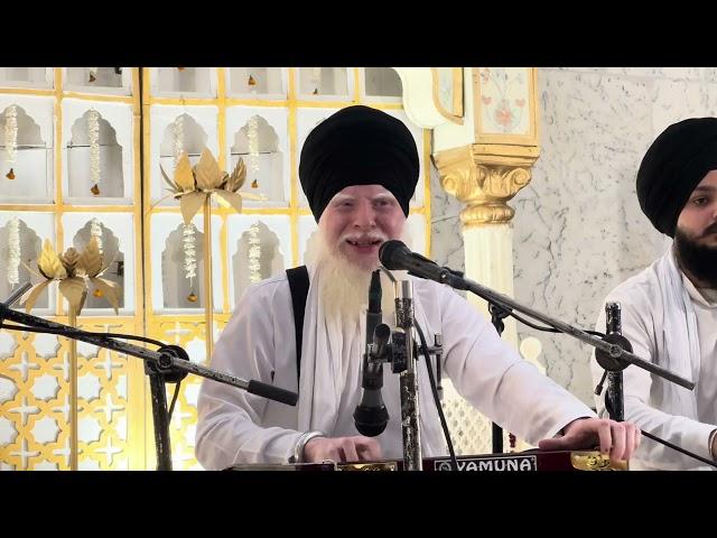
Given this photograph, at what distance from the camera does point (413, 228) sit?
496 cm

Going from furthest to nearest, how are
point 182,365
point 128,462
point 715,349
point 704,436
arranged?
point 128,462 > point 715,349 > point 704,436 > point 182,365

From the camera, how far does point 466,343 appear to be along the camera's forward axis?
2879 millimetres

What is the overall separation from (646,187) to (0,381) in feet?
8.55

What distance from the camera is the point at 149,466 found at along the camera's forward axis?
14.5 feet

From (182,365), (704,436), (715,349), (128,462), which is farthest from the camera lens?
(128,462)

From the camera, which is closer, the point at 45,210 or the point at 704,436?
the point at 704,436

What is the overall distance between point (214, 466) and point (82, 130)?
2400 millimetres

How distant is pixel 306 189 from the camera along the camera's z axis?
10.3ft

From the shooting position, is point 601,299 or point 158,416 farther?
point 601,299

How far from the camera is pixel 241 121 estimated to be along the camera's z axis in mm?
4773

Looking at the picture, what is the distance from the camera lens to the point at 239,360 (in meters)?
2.80

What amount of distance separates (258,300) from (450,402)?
1928 mm

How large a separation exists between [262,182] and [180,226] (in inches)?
16.7

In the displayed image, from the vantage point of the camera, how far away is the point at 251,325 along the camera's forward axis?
2.83 metres

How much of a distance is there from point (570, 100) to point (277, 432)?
122 inches

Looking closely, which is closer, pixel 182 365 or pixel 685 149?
pixel 182 365

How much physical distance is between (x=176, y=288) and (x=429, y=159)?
4.21 feet

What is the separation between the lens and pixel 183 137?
4723 mm

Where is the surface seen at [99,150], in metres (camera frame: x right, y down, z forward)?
(-1.11, -0.51, 4.65)

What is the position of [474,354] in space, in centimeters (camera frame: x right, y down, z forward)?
(30, 22, 285)

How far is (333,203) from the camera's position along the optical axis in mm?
3051

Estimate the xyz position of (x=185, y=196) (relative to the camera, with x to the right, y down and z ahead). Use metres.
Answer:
(-0.65, -0.27, 4.06)
